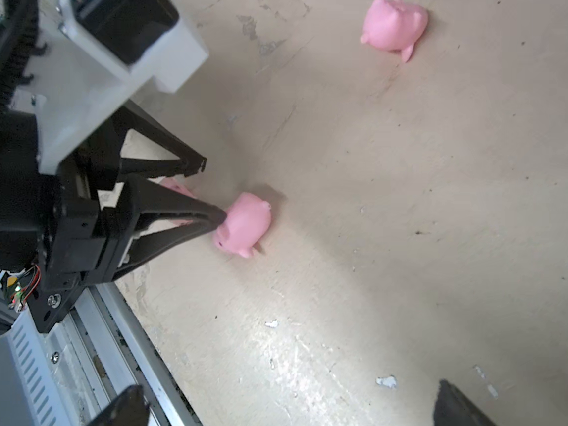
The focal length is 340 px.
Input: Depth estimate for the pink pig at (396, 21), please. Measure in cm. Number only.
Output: 20.8
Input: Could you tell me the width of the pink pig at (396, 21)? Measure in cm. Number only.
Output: 3.8
